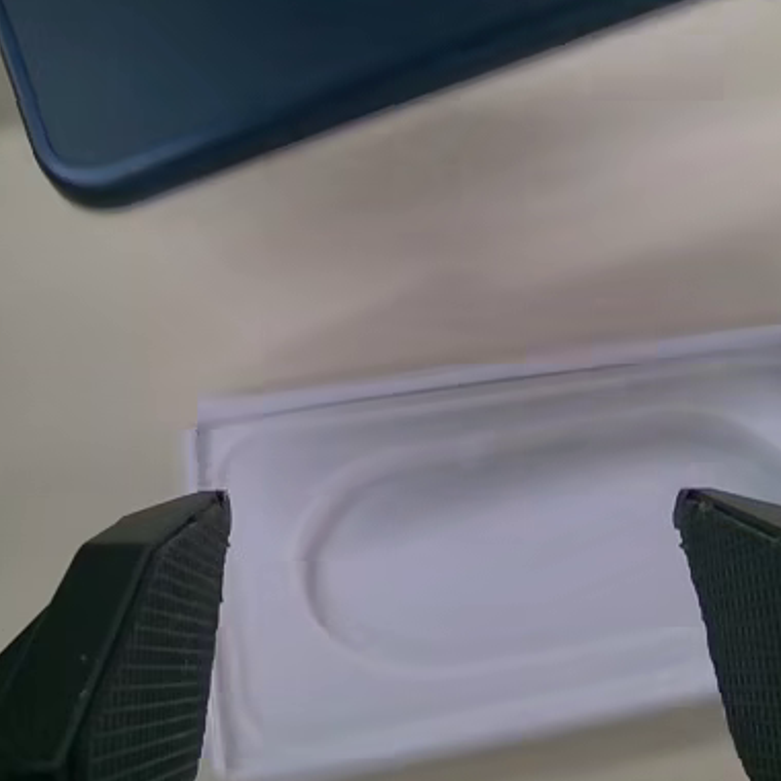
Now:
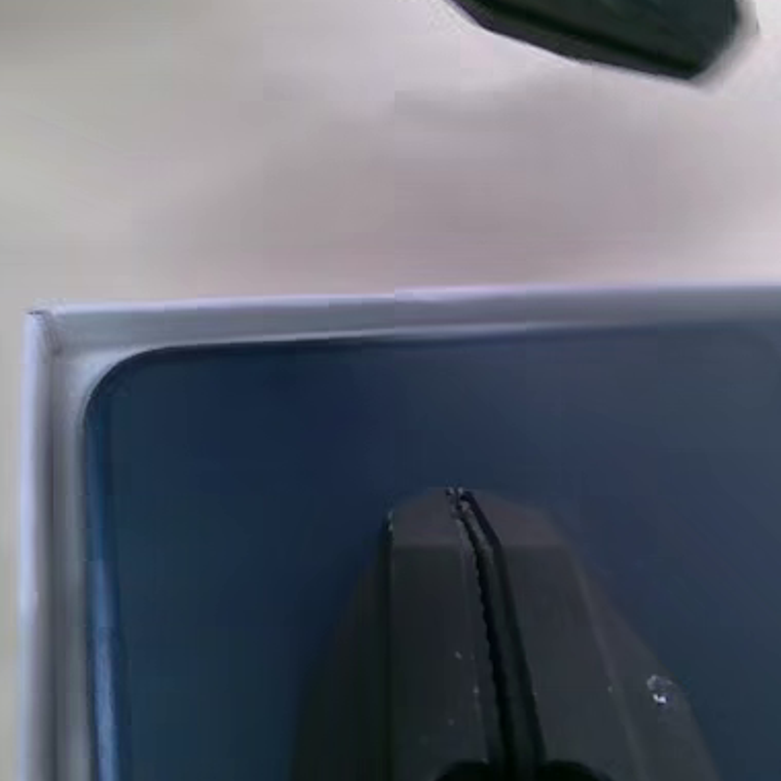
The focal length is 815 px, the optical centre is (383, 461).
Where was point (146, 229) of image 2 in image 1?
[280, 345]
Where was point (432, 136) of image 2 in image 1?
[472, 264]
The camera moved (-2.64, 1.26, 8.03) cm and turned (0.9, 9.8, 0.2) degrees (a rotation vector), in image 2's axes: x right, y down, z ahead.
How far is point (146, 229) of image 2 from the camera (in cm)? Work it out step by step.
In image 1: (280, 345)
Lens distortion: small
With the camera's turn undone = (280, 345) rotated by (-0.9, -9.8, -0.2) degrees = (134, 355)
Disparity in y = 355 − 229 = 126 px
Pixels from centre = 355 − 461 = -106 px
Depth = (focal length × move down − pixels from centre × move ahead) / disparity = (815 × 1.26 − (-106) × 8.03) / 126 = (1026.9 − (-851.18)) / 126 = 1878.08 / 126 = 14.9 cm
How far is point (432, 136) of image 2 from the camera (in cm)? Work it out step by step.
In image 1: (472, 264)
Lens distortion: small
With the camera's turn undone = (472, 264) rotated by (-0.9, -9.8, -0.2) degrees = (331, 278)
Disparity in y = 278 − 136 = 142 px
Pixels from centre = 278 − 461 = -183 px
Depth = (focal length × move down − pixels from centre × move ahead) / disparity = (815 × 1.26 − (-183) × 8.03) / 142 = (1026.9 − (-1469.49)) / 142 = 2496.39 / 142 = 17.6 cm
